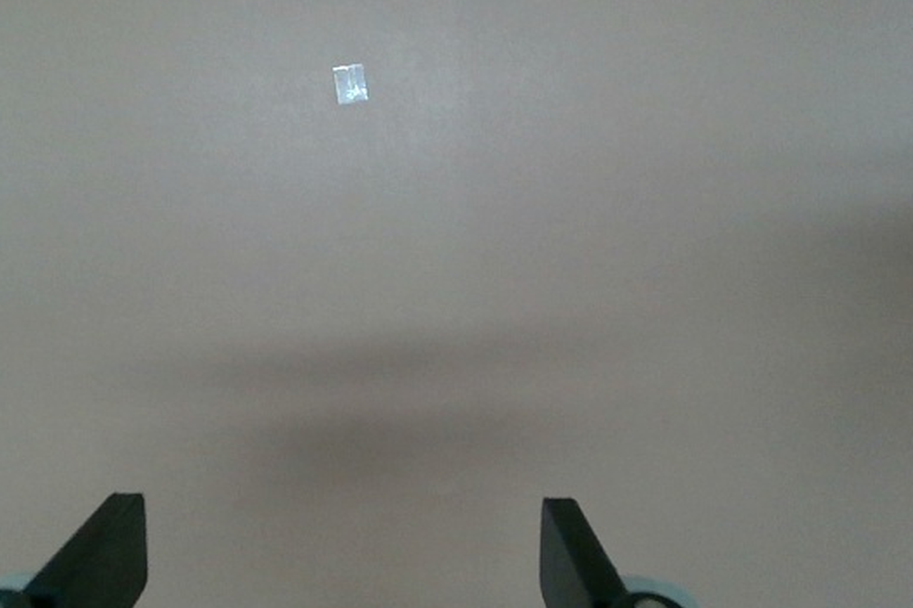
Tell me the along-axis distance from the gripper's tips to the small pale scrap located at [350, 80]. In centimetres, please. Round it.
Roughly 40 cm.
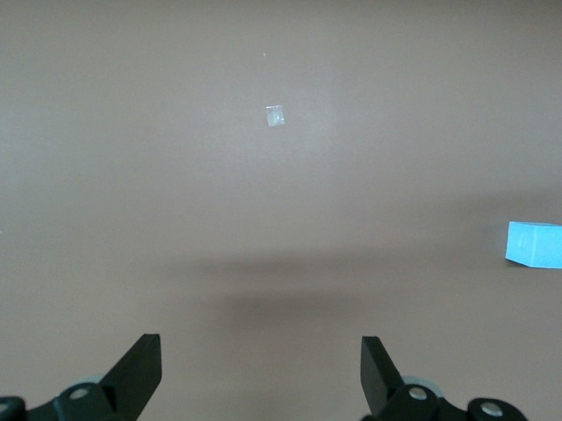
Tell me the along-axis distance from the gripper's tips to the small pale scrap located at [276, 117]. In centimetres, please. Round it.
Roughly 38 cm.
